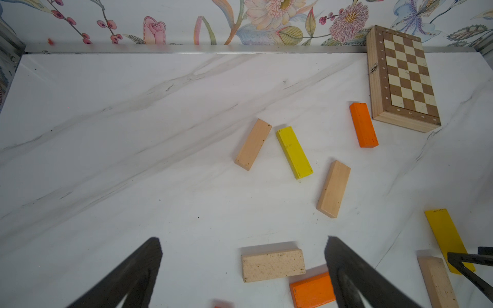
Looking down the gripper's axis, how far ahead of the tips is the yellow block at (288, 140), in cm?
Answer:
Roughly 22.1 centimetres.
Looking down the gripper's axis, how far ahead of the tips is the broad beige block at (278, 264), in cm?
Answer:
Roughly 8.6 centimetres.
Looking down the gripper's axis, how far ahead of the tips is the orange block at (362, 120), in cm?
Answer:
Roughly 26.8 centimetres.
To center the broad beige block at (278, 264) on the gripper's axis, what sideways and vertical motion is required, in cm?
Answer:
Move the gripper 4.8 centimetres to the right and 15.6 centimetres down.
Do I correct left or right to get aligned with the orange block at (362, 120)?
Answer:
Confirmed: right.
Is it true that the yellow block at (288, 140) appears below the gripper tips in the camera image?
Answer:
No.
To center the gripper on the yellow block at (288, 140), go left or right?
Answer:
It's right for the yellow block at (288, 140).
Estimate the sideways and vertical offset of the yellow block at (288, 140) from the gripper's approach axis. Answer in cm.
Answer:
To center the yellow block at (288, 140) on the tool axis, the gripper moves 7.9 centimetres to the right and 3.7 centimetres down.
